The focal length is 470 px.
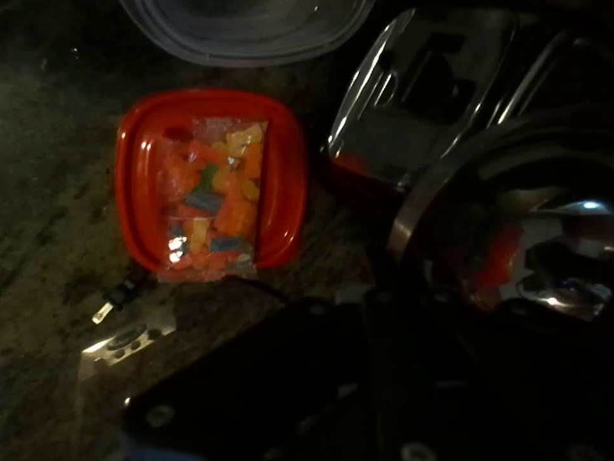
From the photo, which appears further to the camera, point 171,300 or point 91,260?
point 171,300

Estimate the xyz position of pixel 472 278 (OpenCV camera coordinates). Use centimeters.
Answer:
(6.5, 1.9, 18.6)

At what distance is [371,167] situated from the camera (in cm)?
33.2

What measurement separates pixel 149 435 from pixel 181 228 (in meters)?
0.316

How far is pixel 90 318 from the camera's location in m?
0.402

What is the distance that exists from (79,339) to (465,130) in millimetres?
353

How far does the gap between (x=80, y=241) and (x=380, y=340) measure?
34.3 centimetres

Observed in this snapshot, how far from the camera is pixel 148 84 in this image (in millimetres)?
359

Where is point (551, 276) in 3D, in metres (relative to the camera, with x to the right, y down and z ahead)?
(0.095, 0.018, 0.184)

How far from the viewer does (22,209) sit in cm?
35.6

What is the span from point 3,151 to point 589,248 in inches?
14.59

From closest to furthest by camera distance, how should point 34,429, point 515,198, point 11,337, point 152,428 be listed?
point 152,428 < point 515,198 < point 11,337 < point 34,429

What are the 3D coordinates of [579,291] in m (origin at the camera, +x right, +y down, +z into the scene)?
(0.104, 0.023, 0.181)

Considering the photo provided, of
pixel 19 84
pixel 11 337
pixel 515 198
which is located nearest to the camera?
pixel 515 198

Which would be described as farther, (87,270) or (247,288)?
(247,288)

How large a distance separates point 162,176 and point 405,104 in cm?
19.6

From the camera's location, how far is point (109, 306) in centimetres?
38.1

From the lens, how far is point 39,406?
0.412m

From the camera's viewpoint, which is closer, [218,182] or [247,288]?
[218,182]

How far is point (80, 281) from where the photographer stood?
15.33 inches

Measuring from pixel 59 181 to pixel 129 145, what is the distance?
2.40 inches

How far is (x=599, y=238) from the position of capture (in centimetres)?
17.9

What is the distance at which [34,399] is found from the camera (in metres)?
0.408
